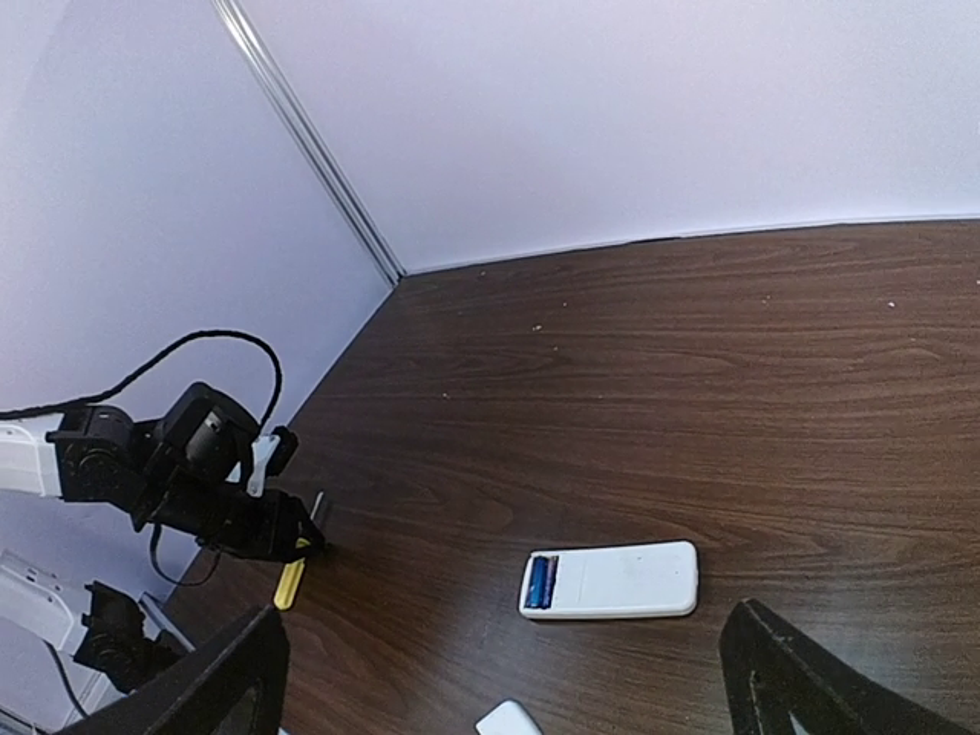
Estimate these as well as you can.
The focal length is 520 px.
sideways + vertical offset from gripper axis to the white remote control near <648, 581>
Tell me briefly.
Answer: Go 103 millimeters to the right and 184 millimeters down.
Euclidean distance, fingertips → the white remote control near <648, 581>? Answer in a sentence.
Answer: The straight-line distance between the gripper tips and the white remote control near <648, 581> is 277 millimeters.
